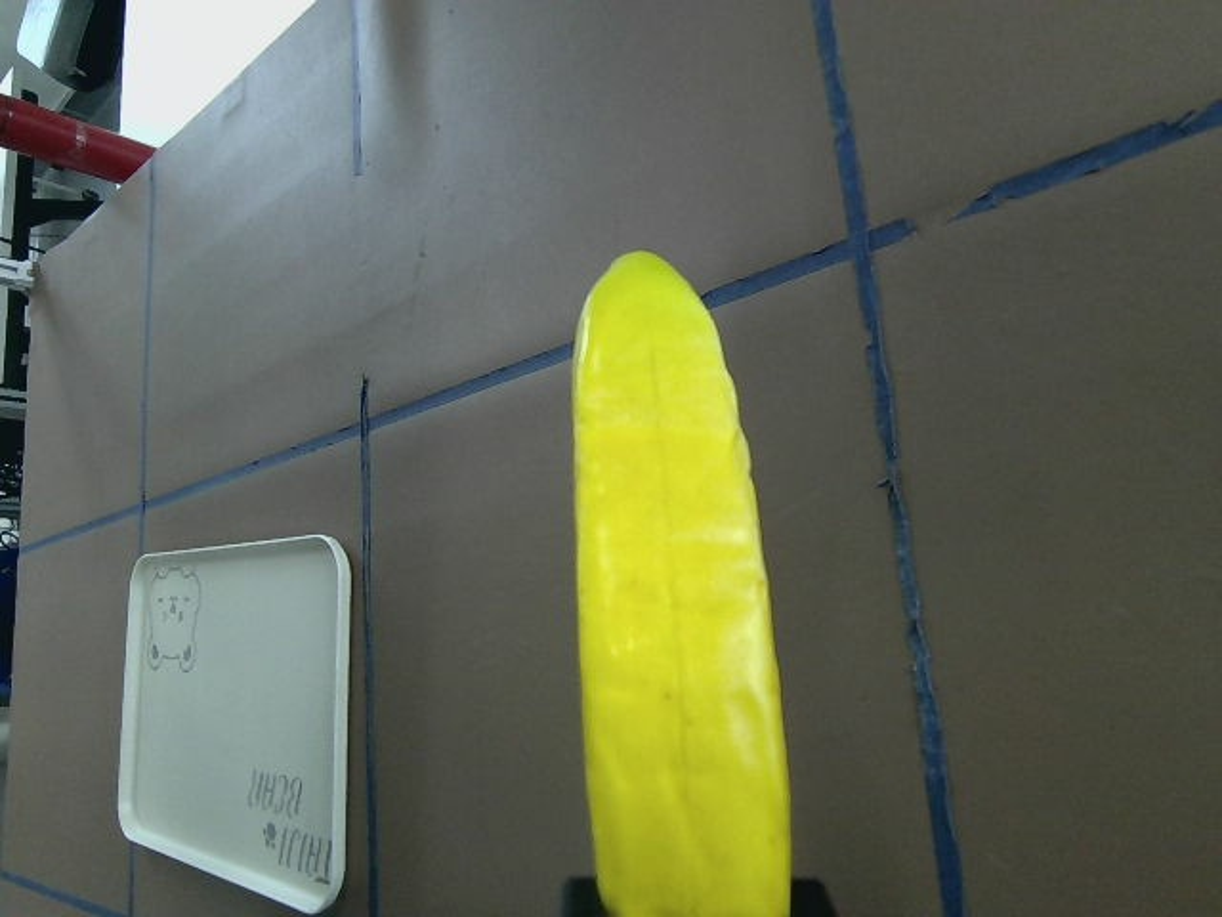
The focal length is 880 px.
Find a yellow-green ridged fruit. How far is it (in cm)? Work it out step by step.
Position in the image: (680, 688)
Edge pixels: (579, 591), (766, 581)
Span in pixels = √((766 − 579)² + (591 − 581)²) = 187 px
True span ≈ 2.6 cm
Depth = focal length × true span ÷ span in pixels = 880 × 2.6 ÷ 187 = 12.2 cm
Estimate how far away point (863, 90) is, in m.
0.415
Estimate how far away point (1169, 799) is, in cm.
30.7
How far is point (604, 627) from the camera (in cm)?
12.1
